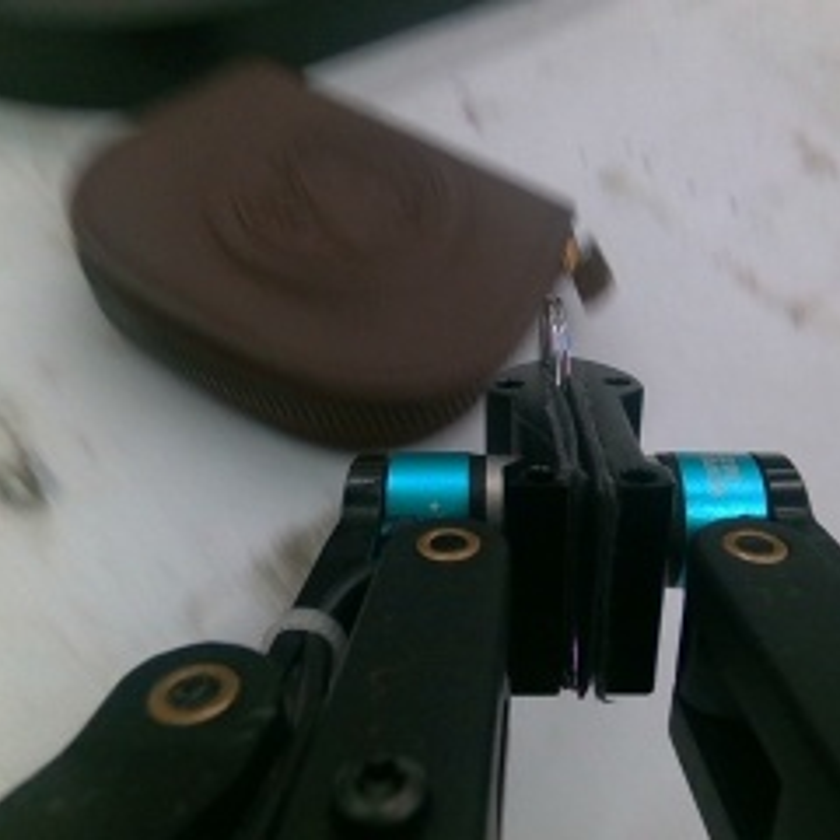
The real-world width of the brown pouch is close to 104 millimeters.
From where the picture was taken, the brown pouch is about 164 millimeters away.
